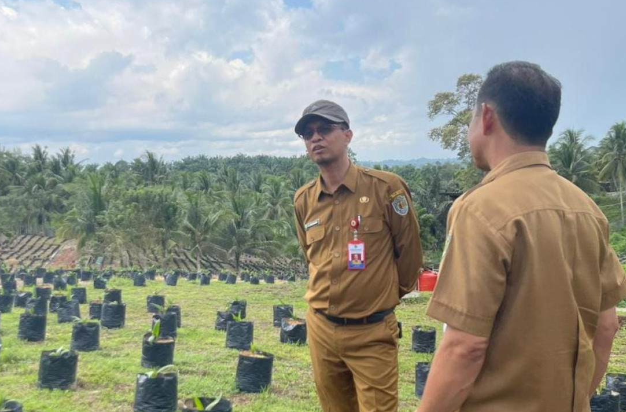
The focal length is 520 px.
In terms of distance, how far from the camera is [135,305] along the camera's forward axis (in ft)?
34.0

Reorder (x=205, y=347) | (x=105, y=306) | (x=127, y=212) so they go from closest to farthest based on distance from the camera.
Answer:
(x=205, y=347) < (x=105, y=306) < (x=127, y=212)

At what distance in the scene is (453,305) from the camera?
1277 millimetres

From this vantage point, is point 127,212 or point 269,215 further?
point 269,215

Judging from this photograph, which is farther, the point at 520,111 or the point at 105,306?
the point at 105,306

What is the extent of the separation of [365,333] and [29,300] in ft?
27.9

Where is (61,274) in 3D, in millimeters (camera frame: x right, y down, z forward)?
(-7819, 2132, 16259)

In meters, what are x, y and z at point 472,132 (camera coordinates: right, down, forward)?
(0.45, -0.21, 1.49)

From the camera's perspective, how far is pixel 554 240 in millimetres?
1282

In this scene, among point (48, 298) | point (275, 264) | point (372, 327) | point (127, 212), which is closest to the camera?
point (372, 327)

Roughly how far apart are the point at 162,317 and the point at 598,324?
6.51 m

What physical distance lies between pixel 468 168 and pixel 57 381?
70.9 ft

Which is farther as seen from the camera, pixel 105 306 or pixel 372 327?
pixel 105 306

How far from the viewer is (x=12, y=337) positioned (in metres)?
7.01

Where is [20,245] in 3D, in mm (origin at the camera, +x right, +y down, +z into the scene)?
(-19789, 2691, 35524)

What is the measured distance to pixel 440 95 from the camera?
25.3m

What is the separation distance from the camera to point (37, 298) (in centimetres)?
884

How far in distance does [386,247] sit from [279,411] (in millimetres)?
2318

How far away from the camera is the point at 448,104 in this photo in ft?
82.6

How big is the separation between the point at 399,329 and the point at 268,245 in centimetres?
2545

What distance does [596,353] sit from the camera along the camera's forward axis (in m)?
1.59

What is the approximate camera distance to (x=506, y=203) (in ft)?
4.23

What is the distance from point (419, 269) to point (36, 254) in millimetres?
35427
